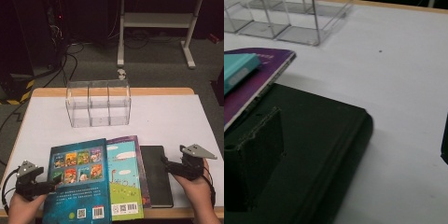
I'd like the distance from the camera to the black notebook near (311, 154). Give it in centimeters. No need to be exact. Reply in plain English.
Approximately 13cm.
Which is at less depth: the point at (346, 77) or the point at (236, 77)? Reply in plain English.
The point at (236, 77) is closest.
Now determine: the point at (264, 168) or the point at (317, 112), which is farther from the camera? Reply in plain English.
the point at (317, 112)
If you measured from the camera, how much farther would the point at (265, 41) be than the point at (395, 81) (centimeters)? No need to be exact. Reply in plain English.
About 9cm.
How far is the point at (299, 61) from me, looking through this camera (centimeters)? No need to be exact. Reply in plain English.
Maybe 28cm.
